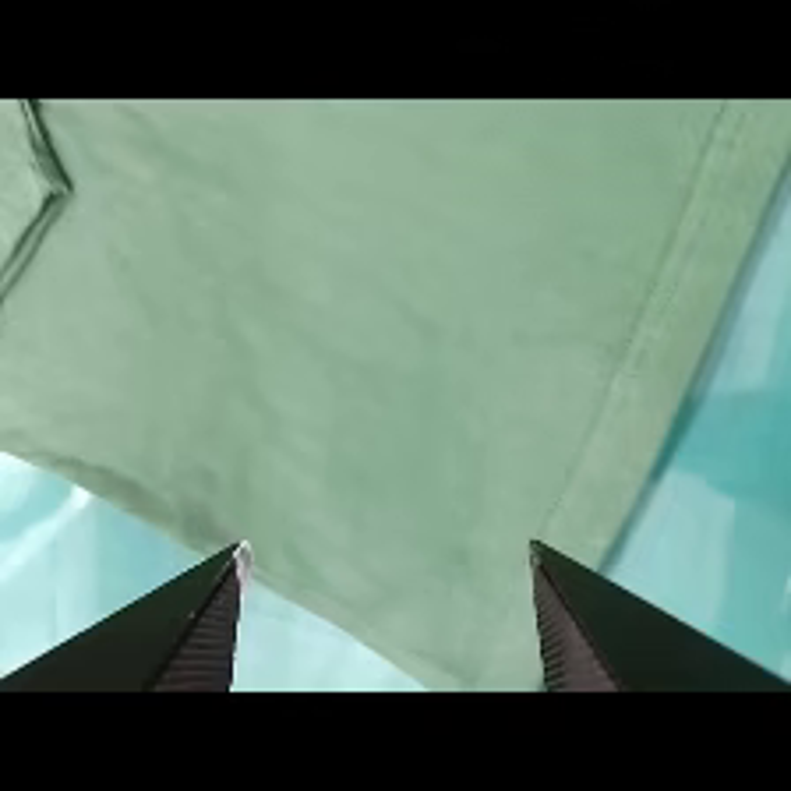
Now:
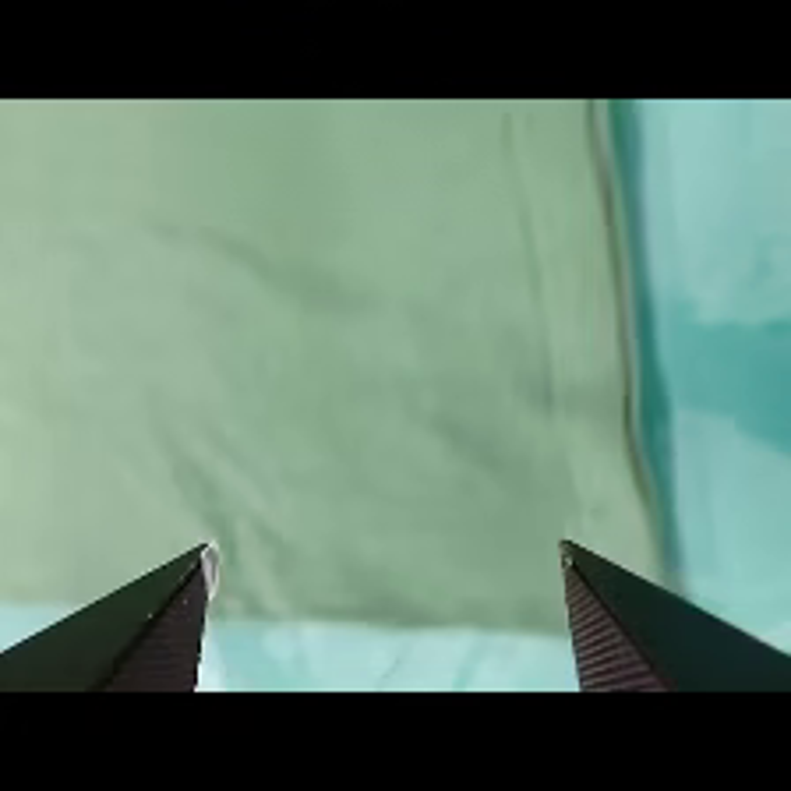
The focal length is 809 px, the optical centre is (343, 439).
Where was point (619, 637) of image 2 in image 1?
on the gripper
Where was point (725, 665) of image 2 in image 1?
on the gripper
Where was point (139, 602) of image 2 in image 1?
on the gripper
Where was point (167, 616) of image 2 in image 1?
on the gripper
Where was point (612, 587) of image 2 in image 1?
on the gripper
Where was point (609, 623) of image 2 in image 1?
on the gripper
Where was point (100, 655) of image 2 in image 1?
on the gripper
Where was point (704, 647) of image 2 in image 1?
on the gripper
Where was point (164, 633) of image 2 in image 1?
on the gripper
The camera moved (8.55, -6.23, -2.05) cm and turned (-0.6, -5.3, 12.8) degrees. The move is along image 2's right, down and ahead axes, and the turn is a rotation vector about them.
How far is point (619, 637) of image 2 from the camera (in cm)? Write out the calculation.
Same point in image 1: it moves with the camera, so can't triangulate
Estimated depth ~ 14.1 cm
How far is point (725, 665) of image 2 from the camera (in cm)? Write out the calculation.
Same point in image 1: it moves with the camera, so can't triangulate
Estimated depth ~ 11.3 cm
